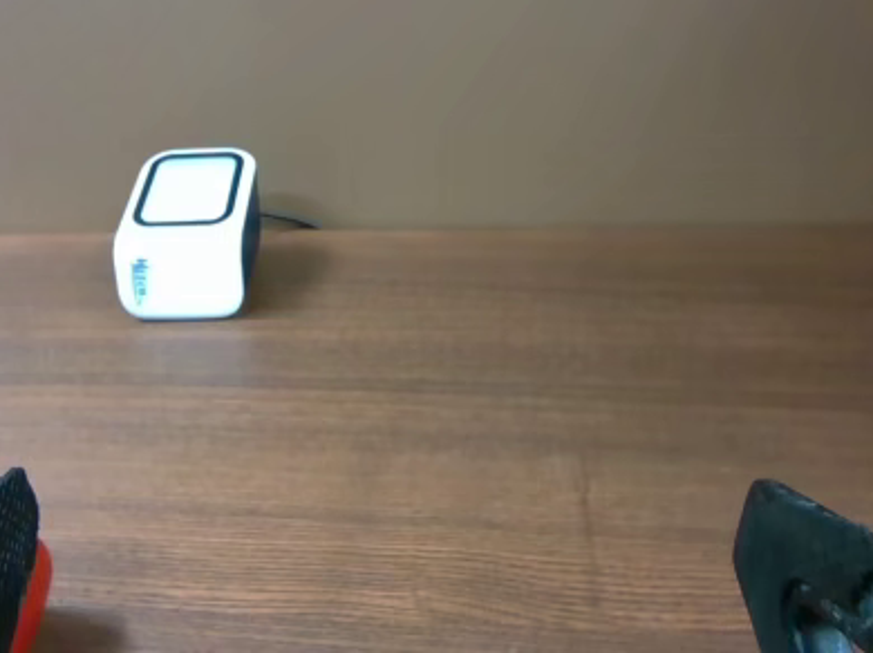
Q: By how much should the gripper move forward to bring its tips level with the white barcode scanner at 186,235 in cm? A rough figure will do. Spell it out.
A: Thirty-eight centimetres
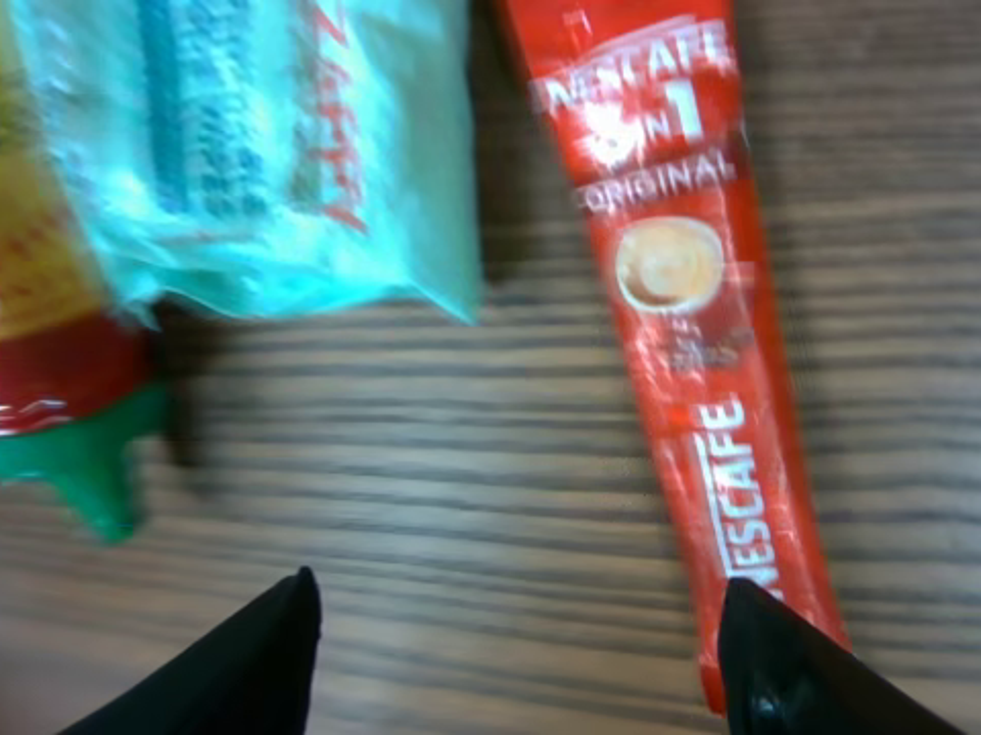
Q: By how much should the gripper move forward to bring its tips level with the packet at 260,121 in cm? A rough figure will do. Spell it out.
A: Four centimetres
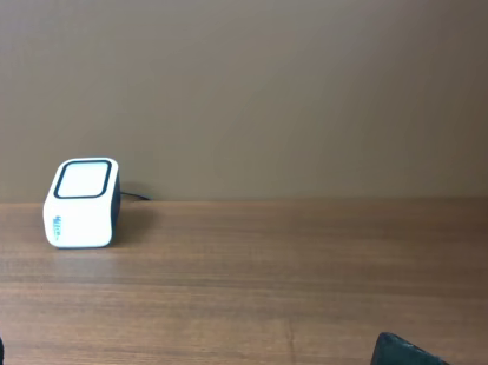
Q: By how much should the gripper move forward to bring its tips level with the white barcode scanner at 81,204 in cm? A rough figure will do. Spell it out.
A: Thirty-eight centimetres
